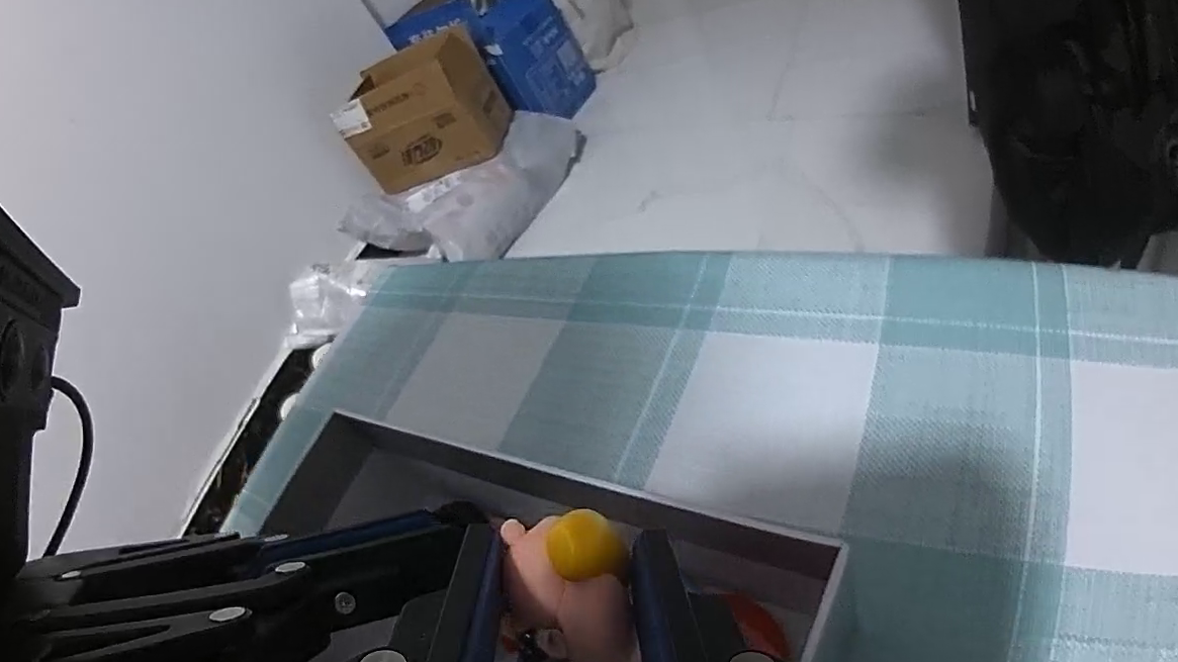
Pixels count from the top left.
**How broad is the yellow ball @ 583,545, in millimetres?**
about 14 mm

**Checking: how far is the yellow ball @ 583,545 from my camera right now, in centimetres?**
about 10.6 cm

